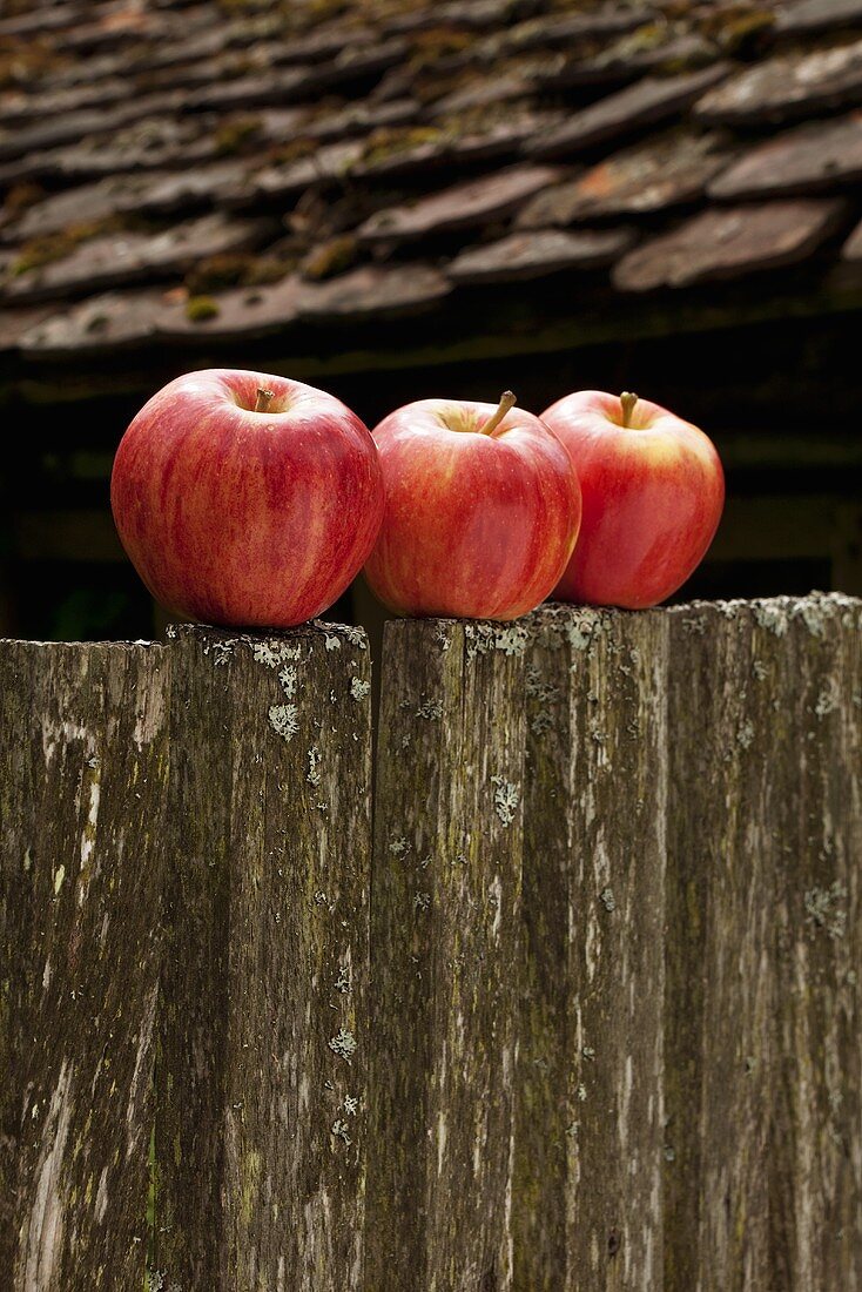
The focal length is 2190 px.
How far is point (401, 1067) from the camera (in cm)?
68.2
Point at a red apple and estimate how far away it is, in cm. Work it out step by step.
Location: (246, 498)
Opposite edges: (114, 462), (375, 533)
Apparent size = √((375 − 114)² + (533 − 462)²) = 270 px
Physical size ≈ 7.8 cm
Distance from the camera = focal length × physical size / apparent size = 2190 × 7.8 / 270 = 63.3 cm
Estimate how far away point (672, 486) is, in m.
0.766
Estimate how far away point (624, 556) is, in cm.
76.6
